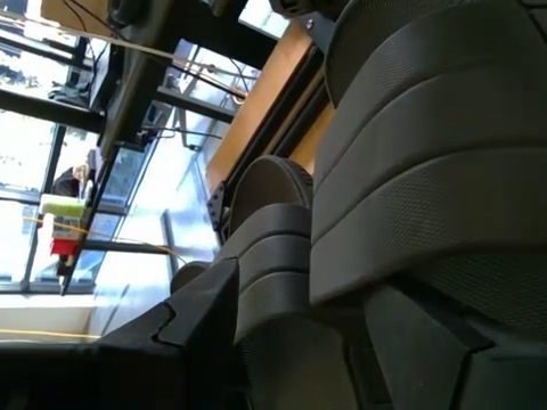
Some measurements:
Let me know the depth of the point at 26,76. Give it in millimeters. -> 2986 mm or so.
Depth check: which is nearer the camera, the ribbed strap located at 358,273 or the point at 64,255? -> The ribbed strap located at 358,273 is nearer the lens.
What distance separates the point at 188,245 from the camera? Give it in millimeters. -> Maybe 2902 mm.
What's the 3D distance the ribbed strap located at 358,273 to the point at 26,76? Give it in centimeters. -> ~370.8 cm
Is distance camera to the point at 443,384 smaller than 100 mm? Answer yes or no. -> Yes.
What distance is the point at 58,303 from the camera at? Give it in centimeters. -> Roughly 427.0 cm from the viewpoint.
